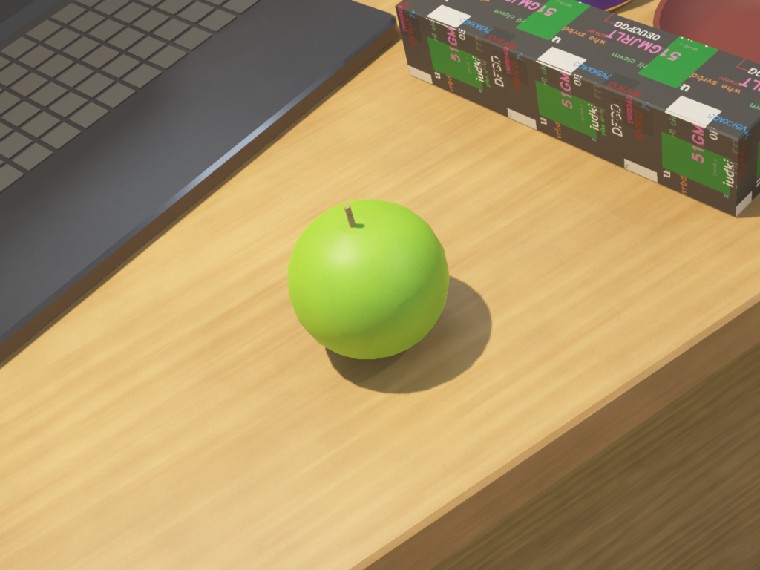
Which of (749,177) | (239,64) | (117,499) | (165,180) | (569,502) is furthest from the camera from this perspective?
(569,502)

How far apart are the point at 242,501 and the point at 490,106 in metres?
0.24

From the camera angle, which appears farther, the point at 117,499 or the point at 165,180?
the point at 165,180

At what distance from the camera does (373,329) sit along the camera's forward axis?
43.8cm

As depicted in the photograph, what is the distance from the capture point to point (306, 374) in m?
0.47

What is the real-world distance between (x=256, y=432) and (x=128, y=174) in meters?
0.18

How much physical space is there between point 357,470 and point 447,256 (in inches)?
4.49

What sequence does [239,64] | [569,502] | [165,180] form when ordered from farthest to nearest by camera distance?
1. [569,502]
2. [239,64]
3. [165,180]

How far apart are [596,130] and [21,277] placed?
27.1 cm

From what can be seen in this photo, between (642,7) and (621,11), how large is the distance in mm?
11

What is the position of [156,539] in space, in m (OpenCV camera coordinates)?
(-0.084, 0.095, 0.434)

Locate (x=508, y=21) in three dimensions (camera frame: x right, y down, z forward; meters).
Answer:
(0.060, -0.124, 0.543)

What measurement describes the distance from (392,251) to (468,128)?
0.486ft

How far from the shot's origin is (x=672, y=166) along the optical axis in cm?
49.7

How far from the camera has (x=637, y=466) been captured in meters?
1.33

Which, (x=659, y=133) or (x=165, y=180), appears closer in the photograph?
(x=659, y=133)

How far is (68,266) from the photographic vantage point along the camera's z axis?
1.747ft

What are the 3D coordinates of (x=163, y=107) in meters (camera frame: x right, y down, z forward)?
(-0.113, -0.093, 0.605)

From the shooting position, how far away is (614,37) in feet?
1.70

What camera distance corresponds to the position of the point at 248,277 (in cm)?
52.2

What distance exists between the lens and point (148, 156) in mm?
579

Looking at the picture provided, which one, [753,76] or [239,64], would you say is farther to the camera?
[239,64]

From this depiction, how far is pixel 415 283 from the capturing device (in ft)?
1.43
